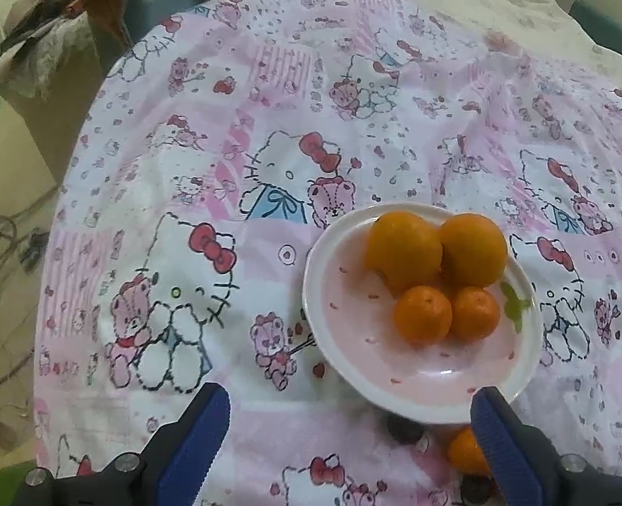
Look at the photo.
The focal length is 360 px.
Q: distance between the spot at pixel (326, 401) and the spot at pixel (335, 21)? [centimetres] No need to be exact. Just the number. 57
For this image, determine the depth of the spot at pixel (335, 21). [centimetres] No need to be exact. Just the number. 51
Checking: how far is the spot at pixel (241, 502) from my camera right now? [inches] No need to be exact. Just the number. 7
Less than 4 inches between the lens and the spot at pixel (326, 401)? no
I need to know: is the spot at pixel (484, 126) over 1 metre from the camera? no
